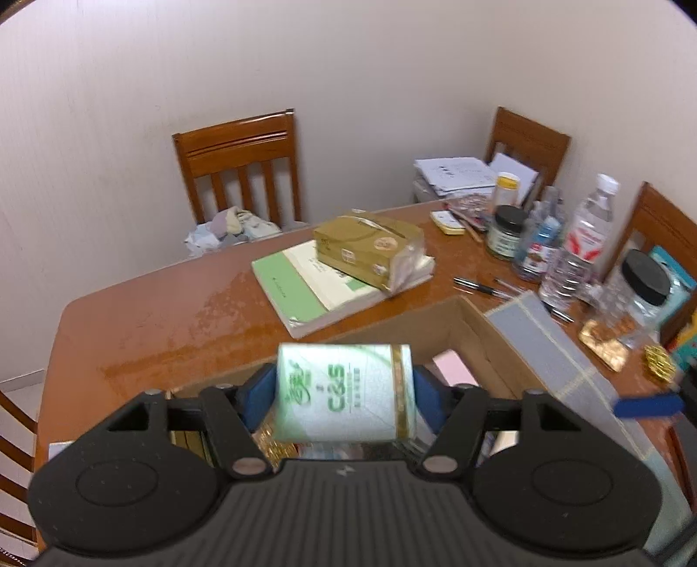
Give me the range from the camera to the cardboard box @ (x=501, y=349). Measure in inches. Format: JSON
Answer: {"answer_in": 10.6}
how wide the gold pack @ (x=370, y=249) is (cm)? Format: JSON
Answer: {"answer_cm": 9.4}
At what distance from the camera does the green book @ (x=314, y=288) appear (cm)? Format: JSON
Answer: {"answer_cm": 44.7}
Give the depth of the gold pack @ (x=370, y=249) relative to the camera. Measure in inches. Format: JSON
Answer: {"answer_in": 16.1}
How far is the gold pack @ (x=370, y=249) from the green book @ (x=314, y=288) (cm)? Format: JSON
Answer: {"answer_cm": 9.7}
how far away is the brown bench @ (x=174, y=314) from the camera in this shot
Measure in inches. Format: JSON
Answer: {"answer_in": 17.4}
